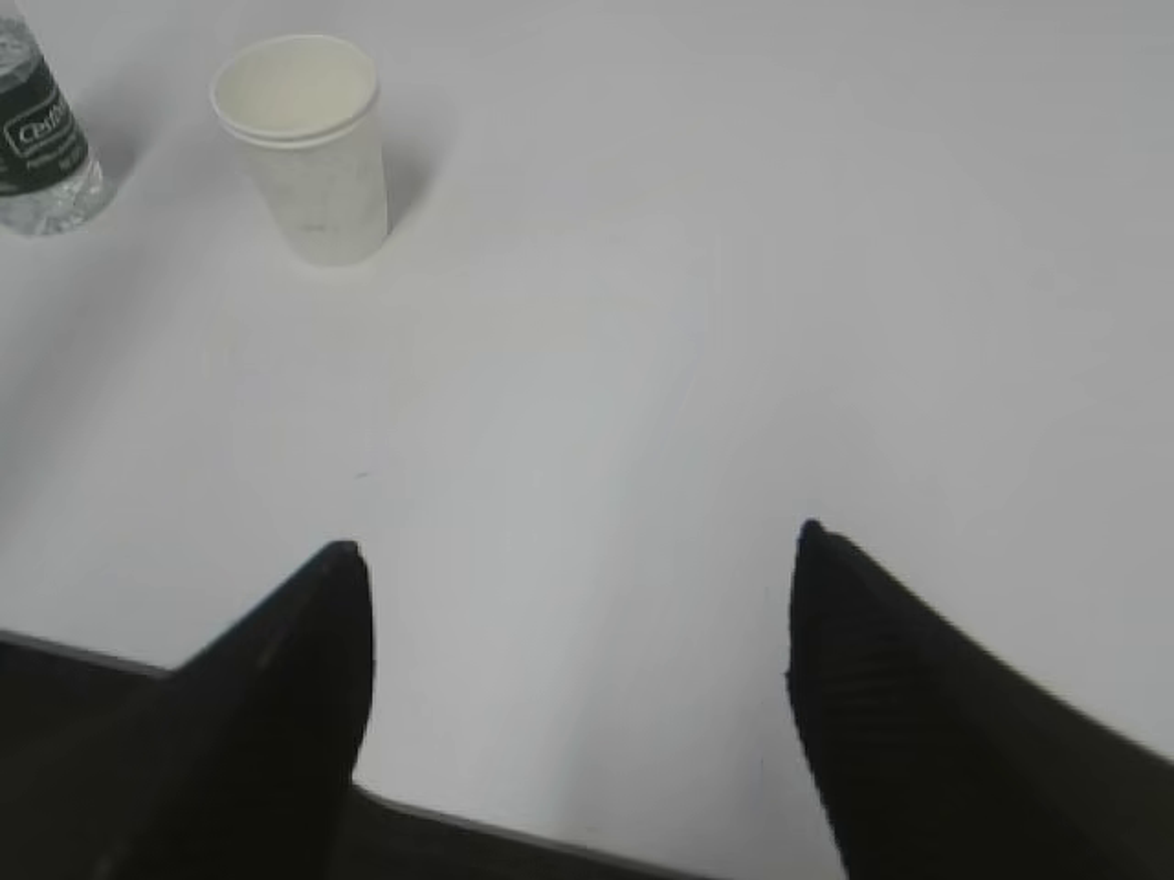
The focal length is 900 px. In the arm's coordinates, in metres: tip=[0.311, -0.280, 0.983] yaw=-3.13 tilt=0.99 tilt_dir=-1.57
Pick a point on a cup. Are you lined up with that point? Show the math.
Cup: at (305, 147)
Going straight down, the gripper lands at: (556, 832)
Error right in the picture ≈ -0.110 m
Error up in the picture ≈ 0.262 m
Picture right, in the arm's axes = (cos(yaw), sin(yaw)) = (cos(-3.13), sin(-3.13)) = (-1.000, -0.012)
Picture up, in the arm's axes = (-sin(yaw), cos(yaw)) = (0.012, -1.000)
Move = error right * picture right + error up * picture up = -0.110 * (-1.000, -0.012) + 0.262 * (0.012, -1.000) = (0.113, -0.261) m
Goal = tip + move = (0.311, -0.280) + (0.113, -0.261) = (0.424, -0.541) m
Length of the move = sqrt(0.113^2 + (-0.261)^2) = 0.284 m
Lined up (within 0.02 m)? 0.284 >= 0.02, so no
